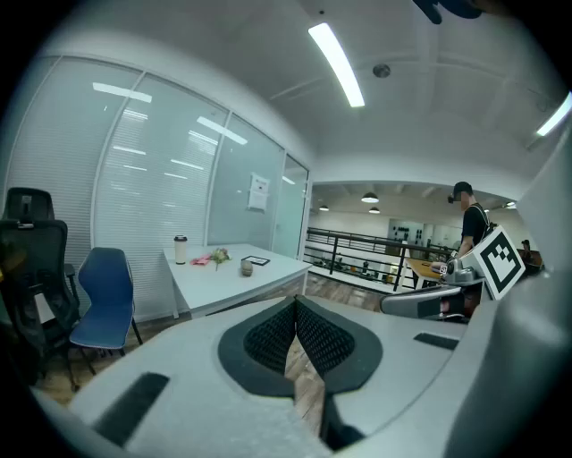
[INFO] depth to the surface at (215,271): 0.78 m
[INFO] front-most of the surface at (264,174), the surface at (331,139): the surface at (264,174)
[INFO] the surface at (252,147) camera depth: 1.63 m
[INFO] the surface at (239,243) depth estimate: 1.69 m
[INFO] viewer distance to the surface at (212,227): 1.40 m
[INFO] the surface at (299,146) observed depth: 2.45 m
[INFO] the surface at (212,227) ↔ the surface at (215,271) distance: 0.79 m
